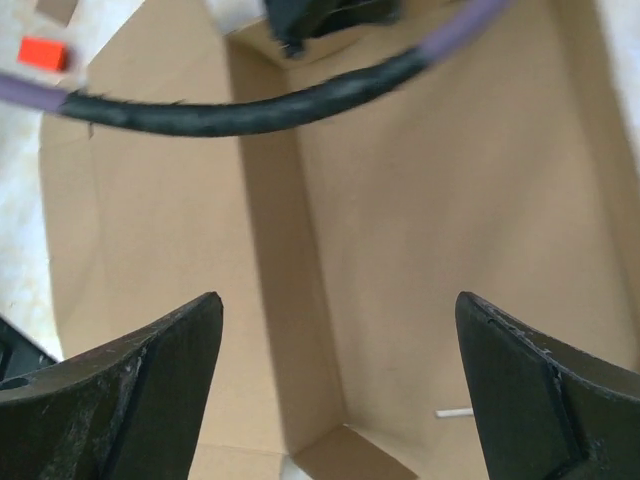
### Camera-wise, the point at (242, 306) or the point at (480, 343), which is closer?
Closer: the point at (480, 343)

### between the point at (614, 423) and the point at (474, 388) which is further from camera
I think the point at (474, 388).

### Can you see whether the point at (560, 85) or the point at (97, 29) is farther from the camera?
I'd go with the point at (97, 29).

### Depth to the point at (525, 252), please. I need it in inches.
9.7 in, roughly.

